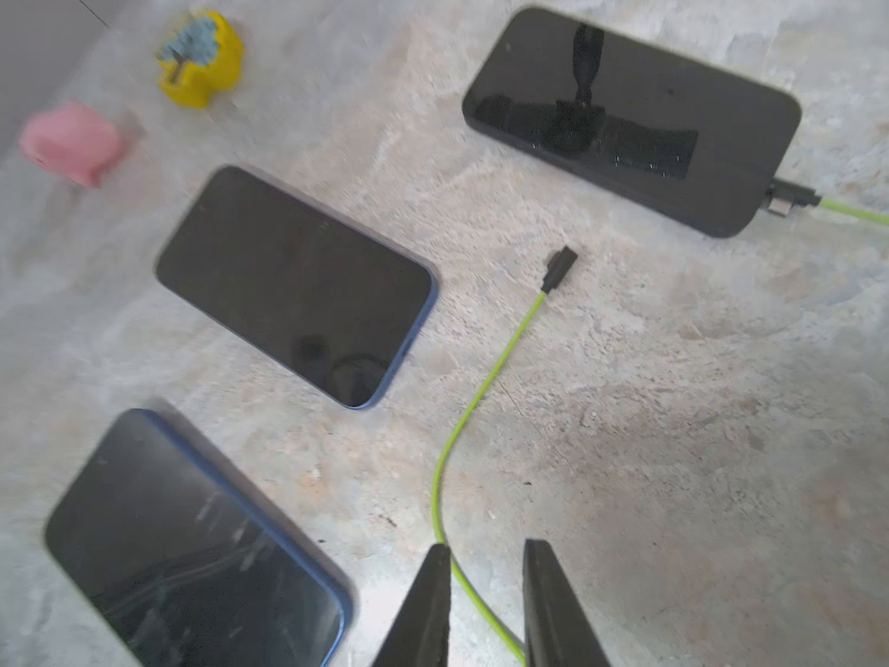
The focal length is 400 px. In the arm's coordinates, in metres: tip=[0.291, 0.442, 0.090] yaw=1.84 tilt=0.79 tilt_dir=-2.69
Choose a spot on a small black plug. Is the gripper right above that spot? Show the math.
Small black plug: pixel (561, 261)
Where the gripper would land: (521, 523)
Error right in the image ≈ 0.022 m
Error up in the image ≈ 0.102 m
Image right, in the arm's axes = (cos(yaw), sin(yaw)) = (cos(1.84), sin(1.84)) = (-0.266, 0.964)
Image up, in the arm's axes = (-sin(yaw), cos(yaw)) = (-0.964, -0.266)
Move = error right * image right + error up * image up = 0.022 * (-0.266, 0.964) + 0.102 * (-0.964, -0.266) = (-0.104, -0.006) m
Target = tip + move = (0.291, 0.442) + (-0.104, -0.006) = (0.187, 0.436) m
Length of the move = sqrt((-0.104)^2 + (-0.006)^2) = 0.104 m
Lined up (within 0.02 m)? 0.104 >= 0.02, so no
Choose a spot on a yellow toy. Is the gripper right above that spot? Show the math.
Yellow toy: pixel (200, 55)
Where the gripper would land: (521, 523)
Error right in the image ≈ -0.190 m
Error up in the image ≈ 0.244 m
Image right, in the arm's axes = (cos(yaw), sin(yaw)) = (cos(1.84), sin(1.84)) = (-0.266, 0.964)
Image up, in the arm's axes = (-sin(yaw), cos(yaw)) = (-0.964, -0.266)
Move = error right * image right + error up * image up = -0.190 * (-0.266, 0.964) + 0.244 * (-0.964, -0.266) = (-0.185, -0.248) m
Target = tip + move = (0.291, 0.442) + (-0.185, -0.248) = (0.106, 0.194) m
Length of the move = sqrt((-0.185)^2 + (-0.248)^2) = 0.309 m
Lined up (within 0.02 m)? 0.309 >= 0.02, so no
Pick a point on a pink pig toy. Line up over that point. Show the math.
Pink pig toy: pixel (69, 139)
Where the gripper would land: (521, 523)
Error right in the image ≈ -0.255 m
Error up in the image ≈ 0.189 m
Image right, in the arm's axes = (cos(yaw), sin(yaw)) = (cos(1.84), sin(1.84)) = (-0.266, 0.964)
Image up, in the arm's axes = (-sin(yaw), cos(yaw)) = (-0.964, -0.266)
Move = error right * image right + error up * image up = -0.255 * (-0.266, 0.964) + 0.189 * (-0.964, -0.266) = (-0.114, -0.296) m
Target = tip + move = (0.291, 0.442) + (-0.114, -0.296) = (0.177, 0.146) m
Length of the move = sqrt((-0.114)^2 + (-0.296)^2) = 0.317 m
Already lined up (within 0.02 m)? 0.317 >= 0.02, so no
